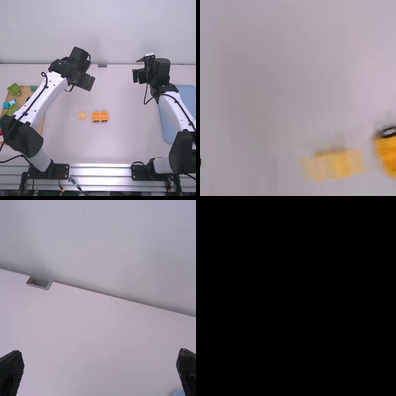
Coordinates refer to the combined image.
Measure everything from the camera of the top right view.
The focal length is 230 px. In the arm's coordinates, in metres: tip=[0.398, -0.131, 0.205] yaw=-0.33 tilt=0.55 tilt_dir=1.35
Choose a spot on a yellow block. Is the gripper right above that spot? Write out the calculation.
Yellow block: at (334, 165)
Going straight down, the gripper lands at: (323, 104)
Error right in the image ≈ 0.016 m
Error up in the image ≈ -0.087 m
Image right, in the arm's axes = (cos(yaw), sin(yaw)) = (cos(-0.33), sin(-0.33)) = (0.946, -0.324)
Image up, in the arm's axes = (-sin(yaw), cos(yaw)) = (0.324, 0.946)
Move = error right · image right + error up · image up = 0.016 · (0.946, -0.324) + (-0.087) · (0.324, 0.946) = (-0.013, -0.087) m
Goal = tip + move = (0.398, -0.131) + (-0.013, -0.087) = (0.385, -0.218) m
Distance to move = √((-0.013)² + (-0.087)²) = 0.088 m
Lined up (within 0.02 m)? 0.088 ≥ 0.02, so no
